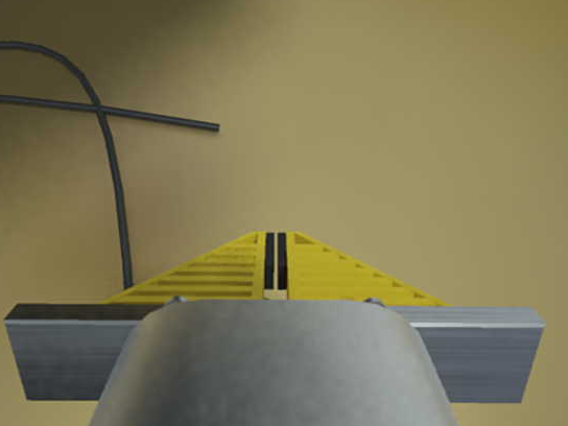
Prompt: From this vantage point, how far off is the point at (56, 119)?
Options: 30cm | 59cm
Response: 30cm

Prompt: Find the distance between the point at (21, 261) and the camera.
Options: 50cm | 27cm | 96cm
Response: 27cm

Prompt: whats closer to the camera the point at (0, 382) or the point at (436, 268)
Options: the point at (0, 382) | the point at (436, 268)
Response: the point at (0, 382)

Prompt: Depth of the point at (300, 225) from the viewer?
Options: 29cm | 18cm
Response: 29cm

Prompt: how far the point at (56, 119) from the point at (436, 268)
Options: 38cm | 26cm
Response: 26cm

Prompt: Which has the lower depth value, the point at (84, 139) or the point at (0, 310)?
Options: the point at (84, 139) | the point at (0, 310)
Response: the point at (0, 310)

